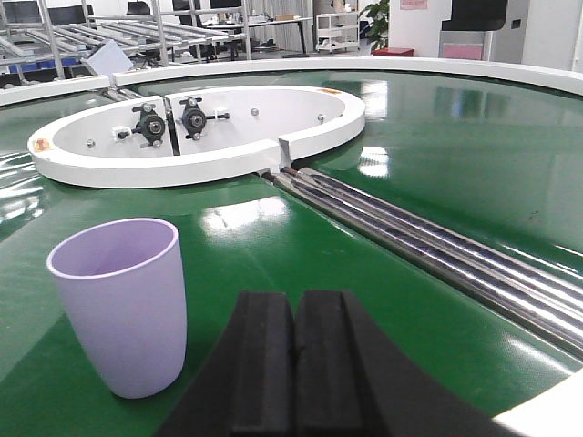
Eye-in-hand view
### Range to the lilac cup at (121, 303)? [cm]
The lilac cup at (121, 303) sits about 26.8cm away.

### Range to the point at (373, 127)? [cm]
The point at (373, 127) sits about 86.7cm away.

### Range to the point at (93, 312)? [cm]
The point at (93, 312) sits about 26.8cm away.

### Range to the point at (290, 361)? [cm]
The point at (290, 361) sits about 9.2cm away.

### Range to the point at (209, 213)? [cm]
The point at (209, 213) sits about 56.7cm away.

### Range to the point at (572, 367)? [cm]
The point at (572, 367) sits about 30.4cm away.

